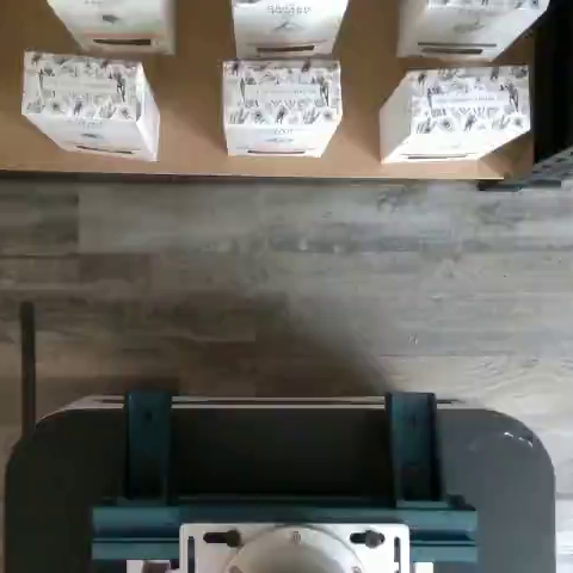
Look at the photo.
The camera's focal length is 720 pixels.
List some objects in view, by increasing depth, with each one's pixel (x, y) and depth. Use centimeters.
white patterned box: [461, 114], 74.7 cm
white patterned box: [294, 108], 74.8 cm
white patterned box: [86, 104], 75.4 cm
white patterned box: [475, 30], 82.4 cm
white patterned box: [262, 28], 83.0 cm

